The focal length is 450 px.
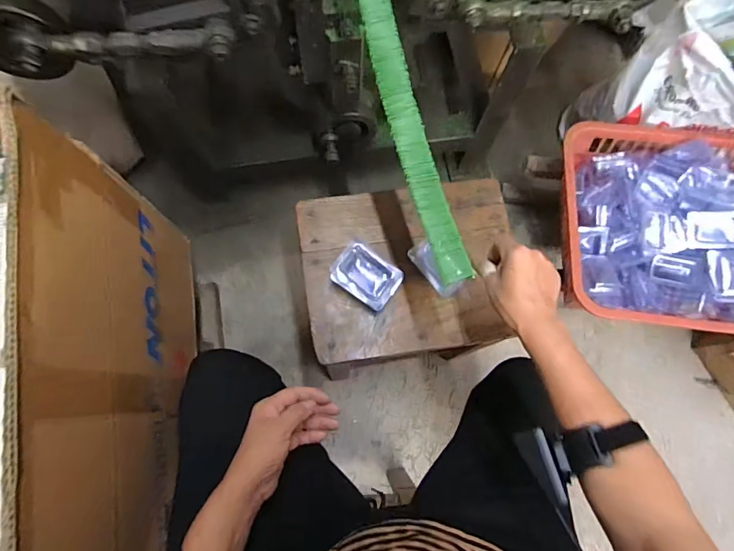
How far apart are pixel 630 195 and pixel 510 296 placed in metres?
0.530

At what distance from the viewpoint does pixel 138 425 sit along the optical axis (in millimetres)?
538

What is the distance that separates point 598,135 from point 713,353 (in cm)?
64.3

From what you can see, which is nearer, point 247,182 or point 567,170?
point 567,170

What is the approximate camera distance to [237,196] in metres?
1.087

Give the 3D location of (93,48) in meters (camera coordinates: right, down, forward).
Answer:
(-0.359, -0.299, 0.593)

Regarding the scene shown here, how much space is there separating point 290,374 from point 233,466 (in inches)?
24.41

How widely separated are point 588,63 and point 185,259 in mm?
1342

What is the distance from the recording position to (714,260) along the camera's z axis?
2.638 ft

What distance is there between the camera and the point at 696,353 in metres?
1.143

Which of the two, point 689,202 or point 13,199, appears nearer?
point 13,199

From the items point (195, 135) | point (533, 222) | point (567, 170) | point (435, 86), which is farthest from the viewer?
point (435, 86)

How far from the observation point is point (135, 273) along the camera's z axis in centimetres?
60.8

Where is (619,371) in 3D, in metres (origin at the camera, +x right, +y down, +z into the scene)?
(0.616, 0.235, 1.099)

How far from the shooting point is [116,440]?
0.480m

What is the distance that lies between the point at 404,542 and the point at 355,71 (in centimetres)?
65.7

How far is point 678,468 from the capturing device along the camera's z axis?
1.076m

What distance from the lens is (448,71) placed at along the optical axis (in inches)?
51.34

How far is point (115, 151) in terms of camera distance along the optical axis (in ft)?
3.304

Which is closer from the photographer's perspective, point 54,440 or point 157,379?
point 54,440

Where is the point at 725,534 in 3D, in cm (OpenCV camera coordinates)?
(83.3, 60.1, 104.6)

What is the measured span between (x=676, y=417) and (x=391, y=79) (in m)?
1.092

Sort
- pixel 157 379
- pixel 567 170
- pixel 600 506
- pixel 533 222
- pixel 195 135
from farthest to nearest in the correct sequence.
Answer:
pixel 533 222 → pixel 195 135 → pixel 567 170 → pixel 157 379 → pixel 600 506
